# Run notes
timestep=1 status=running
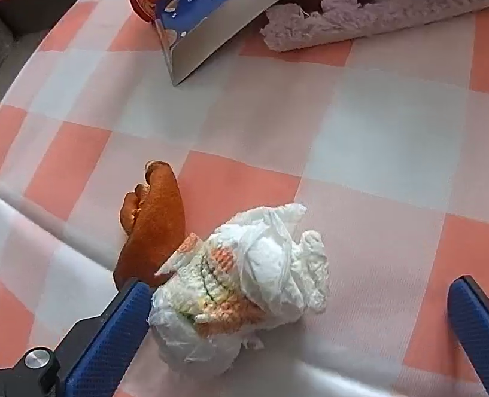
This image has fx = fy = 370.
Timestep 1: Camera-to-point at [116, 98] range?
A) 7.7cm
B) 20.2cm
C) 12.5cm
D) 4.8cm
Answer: B
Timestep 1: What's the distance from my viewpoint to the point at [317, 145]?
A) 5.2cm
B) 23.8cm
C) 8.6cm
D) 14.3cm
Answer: D
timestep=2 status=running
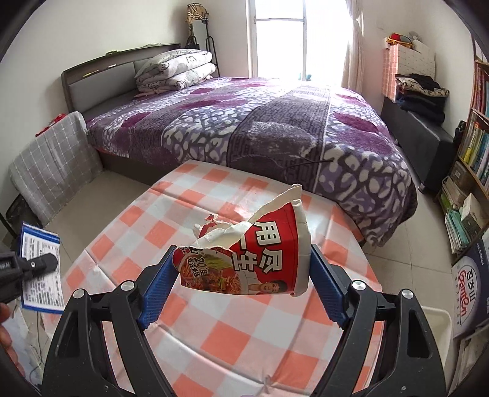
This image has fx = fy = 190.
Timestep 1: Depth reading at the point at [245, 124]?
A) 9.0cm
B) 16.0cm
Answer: B
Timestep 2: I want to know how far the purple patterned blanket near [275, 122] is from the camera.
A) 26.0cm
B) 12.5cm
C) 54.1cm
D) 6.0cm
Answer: C
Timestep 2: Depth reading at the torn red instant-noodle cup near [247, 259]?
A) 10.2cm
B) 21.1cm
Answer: A
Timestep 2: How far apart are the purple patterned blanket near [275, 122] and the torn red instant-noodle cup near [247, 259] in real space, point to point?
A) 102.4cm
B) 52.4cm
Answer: B
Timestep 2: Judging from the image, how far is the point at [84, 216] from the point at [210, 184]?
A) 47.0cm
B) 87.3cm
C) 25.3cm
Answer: B
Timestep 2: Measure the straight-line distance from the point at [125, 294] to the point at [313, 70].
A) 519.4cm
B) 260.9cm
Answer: B
